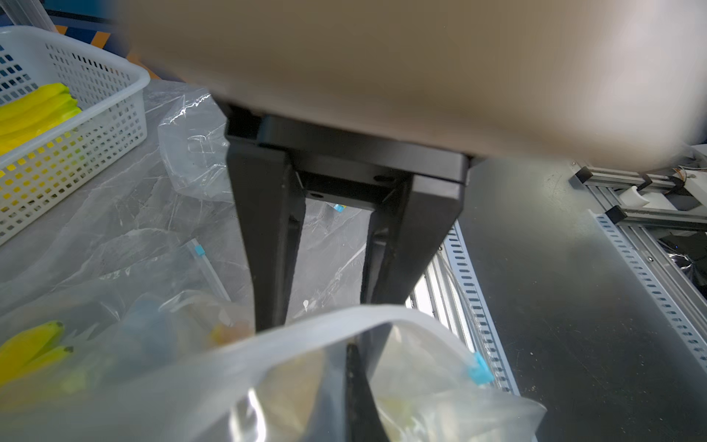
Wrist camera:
### What's the distance from my viewpoint to the point at (188, 268) (mm)?
334

### Is the point at (593, 179) set back farther from the camera than the point at (419, 224)? (Y/N)
Y

### Is the point at (359, 362) further back in the scene than the point at (458, 331)? (Y/N)
N

### whats closer to the camera the point at (554, 318) or the point at (71, 280)
point at (71, 280)

